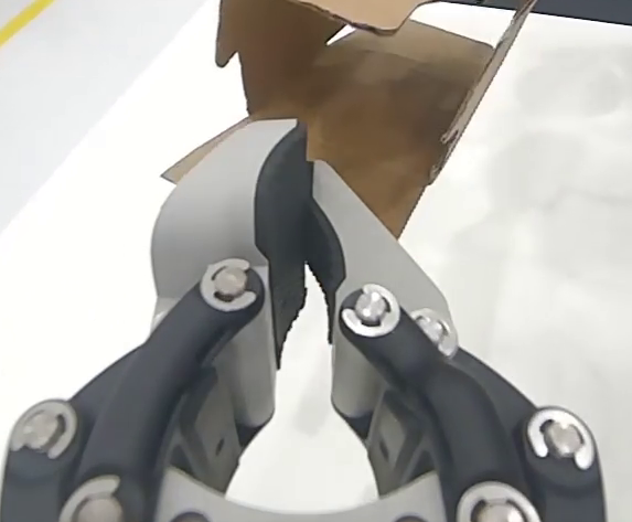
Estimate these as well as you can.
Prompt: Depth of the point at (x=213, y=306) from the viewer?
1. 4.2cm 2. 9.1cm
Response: 2. 9.1cm

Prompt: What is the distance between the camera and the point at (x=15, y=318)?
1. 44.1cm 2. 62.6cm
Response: 1. 44.1cm

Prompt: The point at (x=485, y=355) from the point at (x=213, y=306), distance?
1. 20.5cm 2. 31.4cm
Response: 2. 31.4cm

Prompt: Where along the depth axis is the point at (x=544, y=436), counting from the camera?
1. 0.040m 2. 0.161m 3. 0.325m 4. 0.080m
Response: 4. 0.080m

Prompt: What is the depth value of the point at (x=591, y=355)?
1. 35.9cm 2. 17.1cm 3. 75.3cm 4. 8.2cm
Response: 1. 35.9cm

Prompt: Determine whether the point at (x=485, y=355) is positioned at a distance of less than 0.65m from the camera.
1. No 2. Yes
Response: 2. Yes

